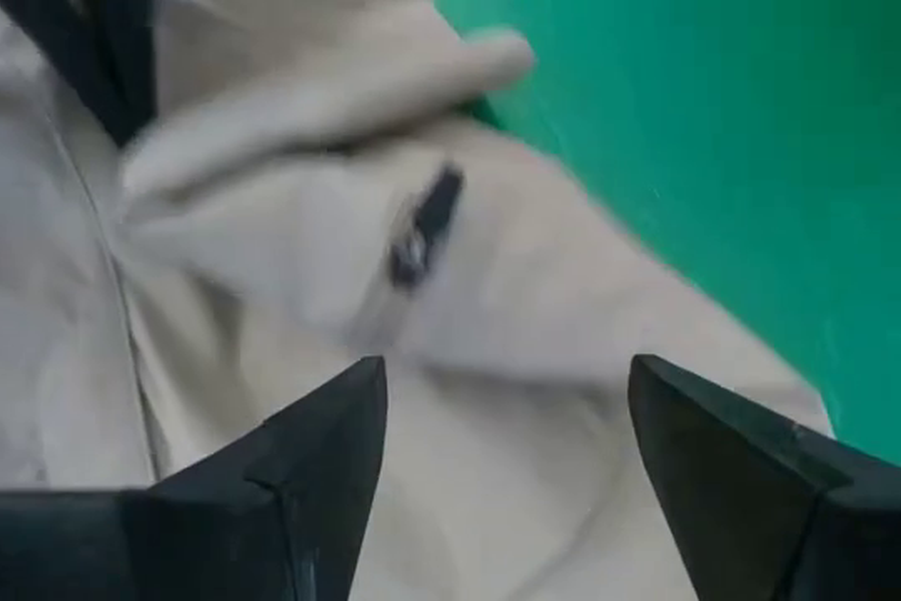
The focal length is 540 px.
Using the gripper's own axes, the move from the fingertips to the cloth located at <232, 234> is 8.7 cm to the left, 1.2 cm up and 8.6 cm forward.
